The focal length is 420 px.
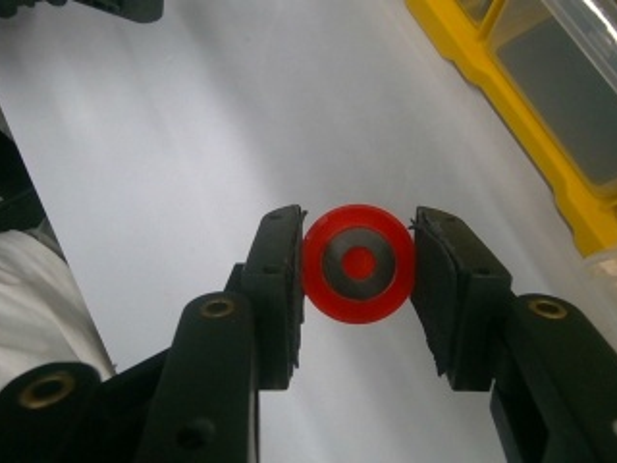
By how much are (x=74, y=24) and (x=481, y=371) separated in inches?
13.17

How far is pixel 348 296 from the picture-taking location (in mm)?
86

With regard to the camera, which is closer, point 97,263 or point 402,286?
point 402,286

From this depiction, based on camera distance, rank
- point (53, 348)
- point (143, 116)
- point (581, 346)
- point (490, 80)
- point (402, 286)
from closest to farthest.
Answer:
1. point (581, 346)
2. point (402, 286)
3. point (490, 80)
4. point (143, 116)
5. point (53, 348)

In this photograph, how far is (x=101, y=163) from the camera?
270 millimetres

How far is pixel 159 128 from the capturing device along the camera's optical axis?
0.273 metres

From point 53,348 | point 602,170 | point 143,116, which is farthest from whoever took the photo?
point 53,348

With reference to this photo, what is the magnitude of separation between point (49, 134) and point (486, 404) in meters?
0.314

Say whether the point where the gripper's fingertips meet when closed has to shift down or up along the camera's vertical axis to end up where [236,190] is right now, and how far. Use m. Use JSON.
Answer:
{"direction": "up", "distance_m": 0.032}

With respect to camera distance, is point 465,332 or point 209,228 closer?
point 465,332

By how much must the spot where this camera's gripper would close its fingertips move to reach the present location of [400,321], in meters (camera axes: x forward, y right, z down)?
(0.129, 0.040, 0.045)

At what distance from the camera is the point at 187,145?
0.269 m

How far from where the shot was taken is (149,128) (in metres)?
0.273

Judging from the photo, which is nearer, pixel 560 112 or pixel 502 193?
pixel 560 112

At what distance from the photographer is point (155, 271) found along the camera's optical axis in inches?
10.00

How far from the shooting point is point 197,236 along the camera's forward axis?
257 millimetres

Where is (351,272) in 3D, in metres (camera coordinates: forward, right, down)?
(0.085, 0.009, 0.008)

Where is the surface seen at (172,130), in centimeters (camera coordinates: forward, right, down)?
(27.2, -8.7, -6.5)

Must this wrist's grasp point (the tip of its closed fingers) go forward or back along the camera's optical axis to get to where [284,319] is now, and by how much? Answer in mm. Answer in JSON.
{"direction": "back", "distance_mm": 37}

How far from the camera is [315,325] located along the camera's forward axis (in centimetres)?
24.3

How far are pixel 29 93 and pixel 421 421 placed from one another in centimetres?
32.0

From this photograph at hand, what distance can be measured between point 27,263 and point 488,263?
39.1cm

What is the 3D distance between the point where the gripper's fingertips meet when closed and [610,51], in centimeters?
13.9

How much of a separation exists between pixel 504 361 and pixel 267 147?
21.9 centimetres

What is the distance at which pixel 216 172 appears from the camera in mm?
265

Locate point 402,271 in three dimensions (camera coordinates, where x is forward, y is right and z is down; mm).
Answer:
(86, 19, 8)

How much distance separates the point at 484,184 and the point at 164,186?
0.198 m
